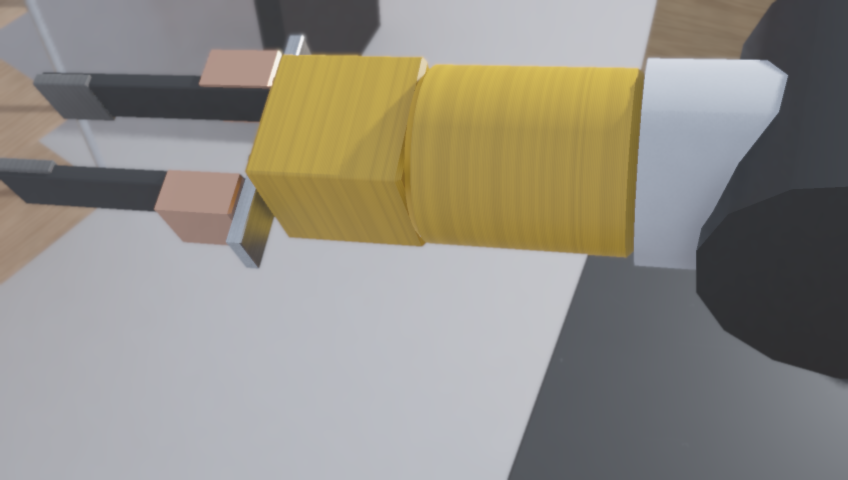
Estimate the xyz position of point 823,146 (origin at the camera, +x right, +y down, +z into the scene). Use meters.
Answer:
(0.109, -0.025, 0.253)

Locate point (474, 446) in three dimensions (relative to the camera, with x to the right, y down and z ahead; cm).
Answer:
(8.6, 35.1, 158.1)

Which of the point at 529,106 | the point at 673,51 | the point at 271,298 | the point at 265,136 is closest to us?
the point at 529,106

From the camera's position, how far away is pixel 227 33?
7.336 feet

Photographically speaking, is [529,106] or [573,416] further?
[573,416]

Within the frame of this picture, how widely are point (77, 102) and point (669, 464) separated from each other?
426 mm

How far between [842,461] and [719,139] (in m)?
0.413

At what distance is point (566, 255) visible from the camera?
1822 mm

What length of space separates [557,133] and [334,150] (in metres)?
0.076

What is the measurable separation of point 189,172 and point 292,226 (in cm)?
4.2

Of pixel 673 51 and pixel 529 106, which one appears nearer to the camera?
pixel 529 106

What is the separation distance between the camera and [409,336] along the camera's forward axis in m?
1.715

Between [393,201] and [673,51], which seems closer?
[393,201]

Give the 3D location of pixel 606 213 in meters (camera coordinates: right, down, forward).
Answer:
(0.058, -0.008, 0.294)

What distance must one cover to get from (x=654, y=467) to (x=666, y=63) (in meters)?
0.372

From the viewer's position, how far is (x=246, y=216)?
0.326m

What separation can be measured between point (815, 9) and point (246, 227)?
0.658ft

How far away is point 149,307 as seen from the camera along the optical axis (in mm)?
1762

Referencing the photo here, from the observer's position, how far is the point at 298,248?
6.042 ft

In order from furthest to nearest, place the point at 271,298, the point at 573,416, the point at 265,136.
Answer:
the point at 271,298
the point at 573,416
the point at 265,136

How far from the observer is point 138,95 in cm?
37.1

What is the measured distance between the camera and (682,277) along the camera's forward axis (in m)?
0.694

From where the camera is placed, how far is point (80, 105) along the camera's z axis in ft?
1.260
